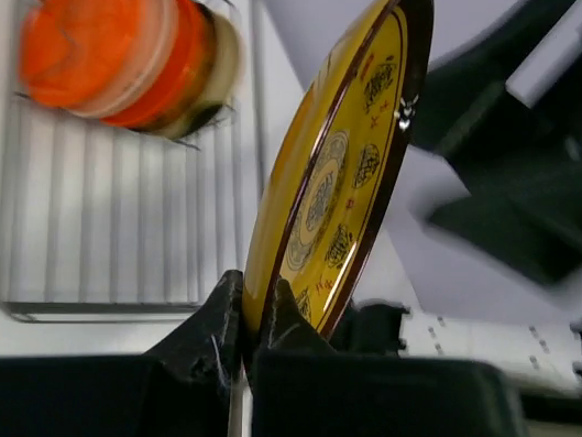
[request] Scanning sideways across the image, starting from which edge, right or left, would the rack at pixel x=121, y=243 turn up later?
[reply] Right.
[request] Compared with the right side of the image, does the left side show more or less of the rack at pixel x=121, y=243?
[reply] More.
